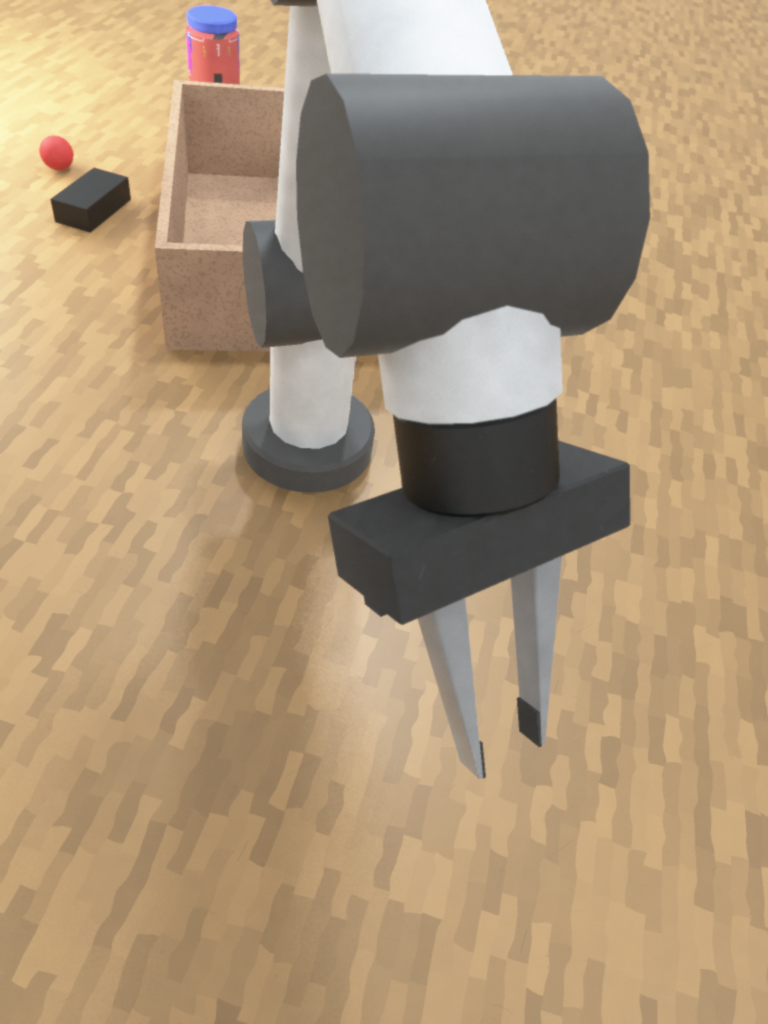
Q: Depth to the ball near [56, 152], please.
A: I'd say 102.9 cm.
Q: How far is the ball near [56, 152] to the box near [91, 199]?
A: Best guess: 13.2 cm.
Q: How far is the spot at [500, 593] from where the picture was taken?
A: Approximately 67.9 cm.
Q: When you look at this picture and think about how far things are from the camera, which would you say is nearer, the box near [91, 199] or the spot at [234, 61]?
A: The box near [91, 199] is nearer the lens.
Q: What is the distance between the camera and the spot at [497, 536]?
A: Approximately 32.1 cm.
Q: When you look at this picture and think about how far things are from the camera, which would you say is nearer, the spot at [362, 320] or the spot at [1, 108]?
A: The spot at [362, 320], I think.
